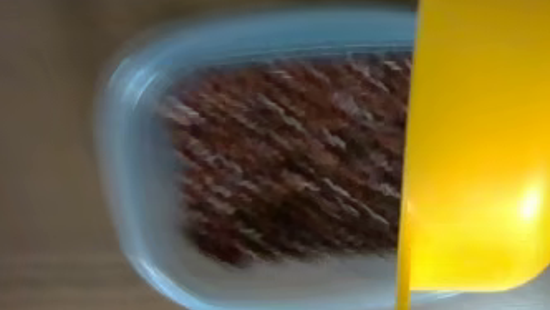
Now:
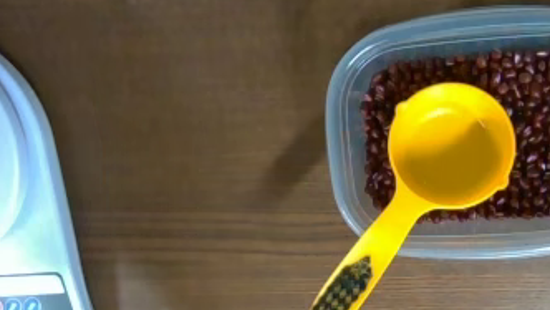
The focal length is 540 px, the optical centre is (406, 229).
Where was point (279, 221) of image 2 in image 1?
[84, 263]
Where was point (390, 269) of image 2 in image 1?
out of view
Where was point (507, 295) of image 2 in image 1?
out of view
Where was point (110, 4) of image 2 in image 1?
out of view
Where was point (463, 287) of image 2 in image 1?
out of view
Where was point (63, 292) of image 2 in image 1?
out of view
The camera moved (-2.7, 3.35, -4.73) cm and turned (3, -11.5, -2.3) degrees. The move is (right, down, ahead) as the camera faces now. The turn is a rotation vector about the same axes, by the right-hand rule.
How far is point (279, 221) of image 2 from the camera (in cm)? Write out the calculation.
Match in image 1: (84, 263)
Lens distortion: small
Without the rotation = (84, 263) rotated by (-3, 11.5, 2.3) degrees = (214, 277)
Shift in x = 214 - 279 = -65 px
Pixels from centre = 214 - 406 = -192 px
Depth = (focal length * move right - pixels from centre * move ahead) / shift = (540 * (-2.7) - (-192) * (-4.73)) / (-65) = (-1458 - 908.16) / (-65) = -2366.16 / (-65) = 36.4 cm
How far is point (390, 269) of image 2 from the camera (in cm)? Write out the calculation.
Match in image 1: out of view, so can't triangulate
Depth by eye: about 36.0 cm
